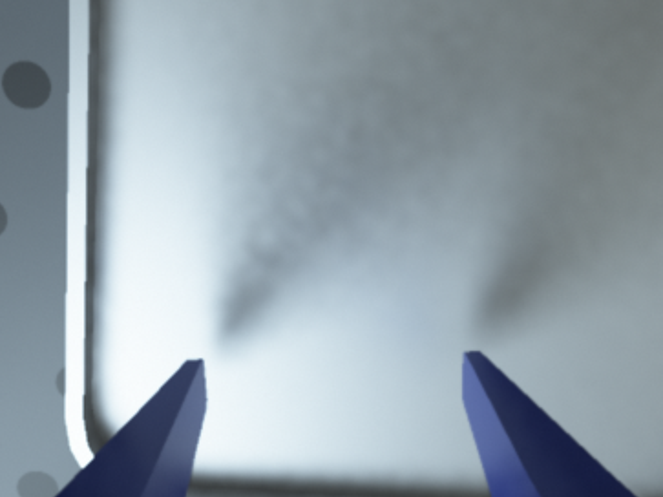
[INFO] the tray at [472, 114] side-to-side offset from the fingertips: Right 1.3 in.
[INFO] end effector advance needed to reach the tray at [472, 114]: 0.5 in.
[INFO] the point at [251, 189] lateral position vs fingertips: Left 0.8 in.
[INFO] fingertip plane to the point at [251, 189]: 0.4 in.
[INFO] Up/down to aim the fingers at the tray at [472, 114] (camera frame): Up.
